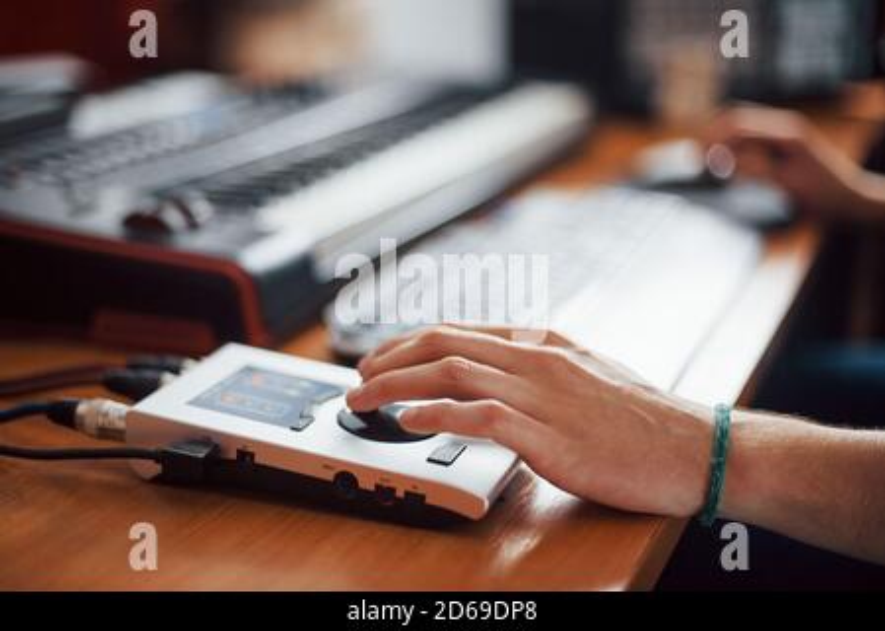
<question>Which sits further from the lens, the white plastic casing at column 316, row 438 or the surface at column 223, row 243?</question>
<answer>the surface at column 223, row 243</answer>
<question>From where this photo was taken, how far away is the green beaded bracelet at column 716, row 464?</question>
<answer>73.0 cm</answer>
<question>Which has the larger depth value, the surface at column 373, row 365 or the surface at column 290, row 196?</question>
<answer>the surface at column 290, row 196</answer>
